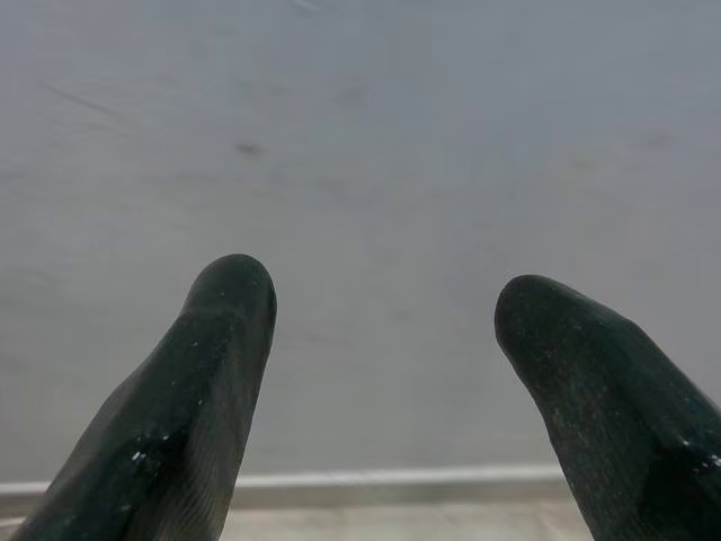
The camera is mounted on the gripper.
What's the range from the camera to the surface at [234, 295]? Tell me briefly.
Roughly 0.081 m.
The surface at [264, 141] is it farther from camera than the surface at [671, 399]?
Yep
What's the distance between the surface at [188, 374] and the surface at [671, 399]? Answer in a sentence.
I get 0.065 m.
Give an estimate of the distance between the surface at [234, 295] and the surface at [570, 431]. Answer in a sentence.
They're about 0.062 m apart.
